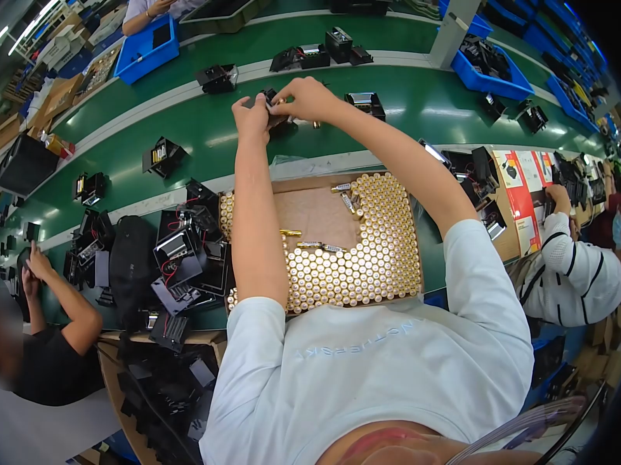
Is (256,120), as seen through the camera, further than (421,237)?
No

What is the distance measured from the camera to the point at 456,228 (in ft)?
0.944

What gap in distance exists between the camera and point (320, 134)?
0.578m

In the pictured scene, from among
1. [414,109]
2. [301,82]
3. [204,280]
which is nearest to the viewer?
[301,82]

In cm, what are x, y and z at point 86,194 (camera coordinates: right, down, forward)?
(-70.0, -13.0, 49.1)

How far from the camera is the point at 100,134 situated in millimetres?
556

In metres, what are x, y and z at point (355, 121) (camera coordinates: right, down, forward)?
(0.076, -0.180, 0.352)

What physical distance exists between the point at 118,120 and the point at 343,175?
761 mm

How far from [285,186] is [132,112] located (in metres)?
0.610

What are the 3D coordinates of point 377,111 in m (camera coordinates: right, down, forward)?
(0.175, -0.304, 0.533)

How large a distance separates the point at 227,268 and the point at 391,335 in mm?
273

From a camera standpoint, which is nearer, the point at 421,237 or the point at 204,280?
the point at 204,280

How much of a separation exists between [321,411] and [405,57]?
0.933m

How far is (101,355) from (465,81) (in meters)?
1.427

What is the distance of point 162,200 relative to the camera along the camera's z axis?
51.0 cm

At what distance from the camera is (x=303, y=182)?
0.465 m

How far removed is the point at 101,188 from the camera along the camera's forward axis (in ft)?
1.684

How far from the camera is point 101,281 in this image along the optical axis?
1.232 feet

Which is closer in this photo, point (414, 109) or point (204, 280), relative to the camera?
point (204, 280)

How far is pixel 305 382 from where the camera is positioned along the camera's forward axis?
21.7 cm

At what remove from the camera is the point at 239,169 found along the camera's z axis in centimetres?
38.7

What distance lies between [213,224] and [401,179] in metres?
0.319

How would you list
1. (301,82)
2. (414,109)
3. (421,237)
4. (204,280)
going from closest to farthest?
(301,82), (204,280), (421,237), (414,109)
